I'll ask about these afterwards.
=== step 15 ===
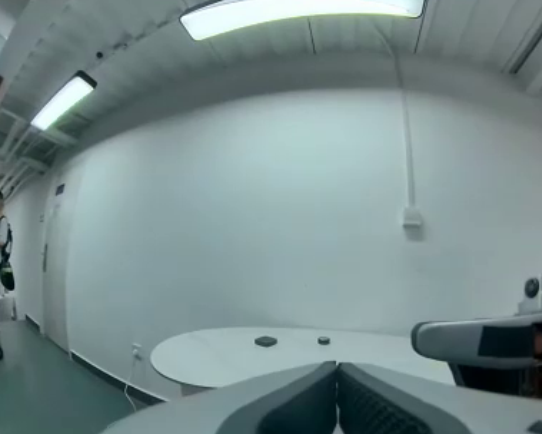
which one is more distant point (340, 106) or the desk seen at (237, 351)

Point (340, 106)

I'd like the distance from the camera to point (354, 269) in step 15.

98.6 cm

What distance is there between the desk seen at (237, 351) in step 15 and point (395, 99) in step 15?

157.0 cm

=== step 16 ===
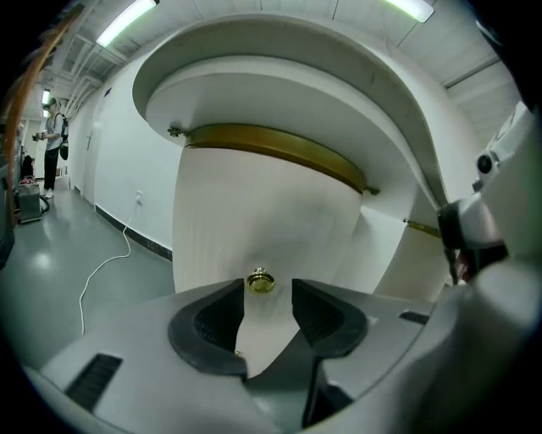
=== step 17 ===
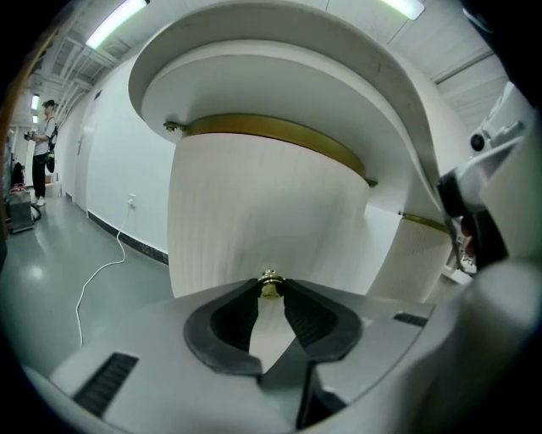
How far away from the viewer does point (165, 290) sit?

66.3 cm

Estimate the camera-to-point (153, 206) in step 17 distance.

73.1 cm

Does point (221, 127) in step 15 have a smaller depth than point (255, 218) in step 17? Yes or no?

No

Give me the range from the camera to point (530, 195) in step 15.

68.7 cm

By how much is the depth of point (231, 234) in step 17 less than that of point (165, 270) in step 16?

66.6 cm

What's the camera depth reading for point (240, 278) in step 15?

120.8 cm

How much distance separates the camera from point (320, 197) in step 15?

114.7 cm

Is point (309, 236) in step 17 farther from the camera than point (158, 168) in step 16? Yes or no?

No

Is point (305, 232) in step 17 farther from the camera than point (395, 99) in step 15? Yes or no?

No

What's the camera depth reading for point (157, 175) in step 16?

72.6 cm

